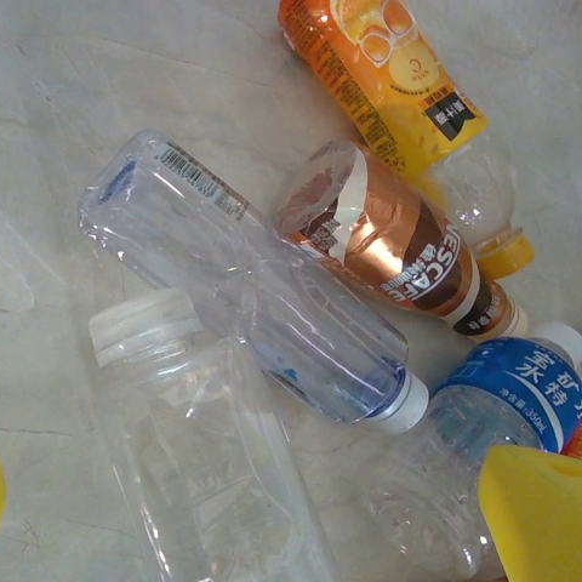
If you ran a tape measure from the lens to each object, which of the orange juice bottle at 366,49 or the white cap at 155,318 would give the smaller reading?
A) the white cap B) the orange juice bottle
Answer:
A
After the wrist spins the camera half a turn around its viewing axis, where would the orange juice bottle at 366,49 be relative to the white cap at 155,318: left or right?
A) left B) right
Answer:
A
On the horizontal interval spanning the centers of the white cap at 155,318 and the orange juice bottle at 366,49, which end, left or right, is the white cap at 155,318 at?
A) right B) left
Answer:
B
